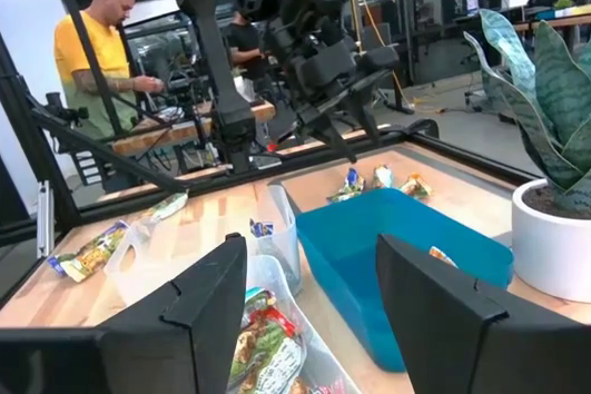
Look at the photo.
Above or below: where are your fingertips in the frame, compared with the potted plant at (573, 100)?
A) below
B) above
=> A)
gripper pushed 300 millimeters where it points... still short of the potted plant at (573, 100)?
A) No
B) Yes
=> A)
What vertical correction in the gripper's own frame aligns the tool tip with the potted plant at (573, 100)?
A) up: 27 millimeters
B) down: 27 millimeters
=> A)
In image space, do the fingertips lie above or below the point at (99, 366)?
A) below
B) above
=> B)
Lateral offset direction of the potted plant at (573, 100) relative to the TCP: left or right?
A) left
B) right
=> B)
